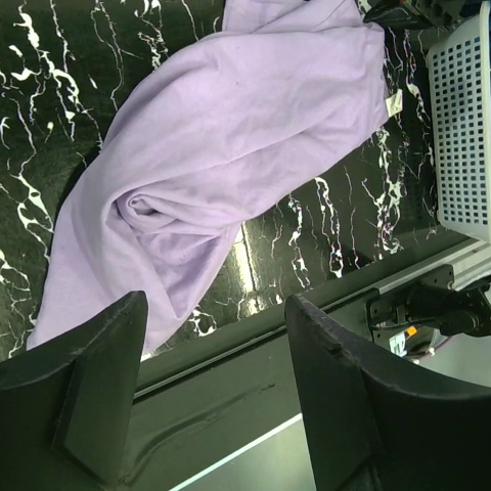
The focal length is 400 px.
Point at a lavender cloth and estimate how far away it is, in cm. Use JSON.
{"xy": [262, 104], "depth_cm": 44.8}
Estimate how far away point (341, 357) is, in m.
0.086
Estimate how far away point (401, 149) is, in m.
0.591
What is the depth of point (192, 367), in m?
0.468
